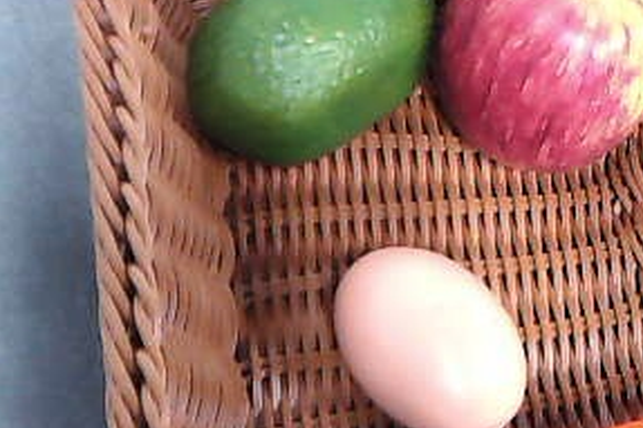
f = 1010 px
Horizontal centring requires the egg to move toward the left.
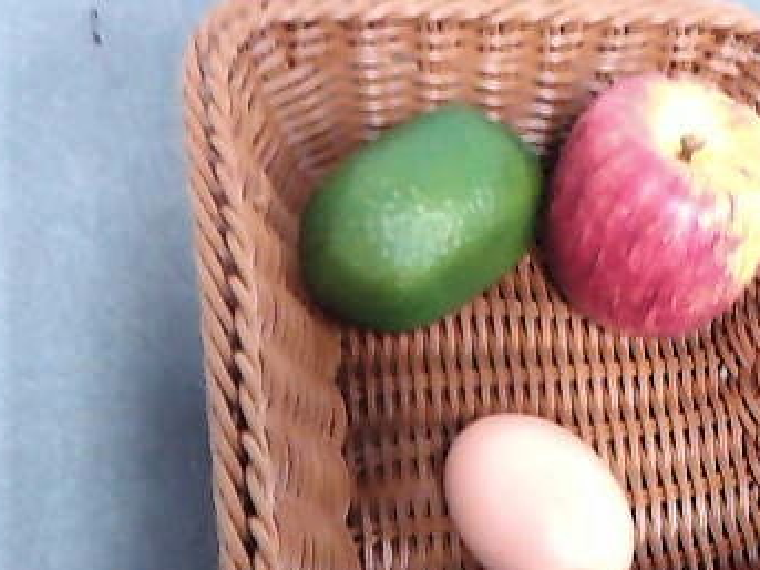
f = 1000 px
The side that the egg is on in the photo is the right.
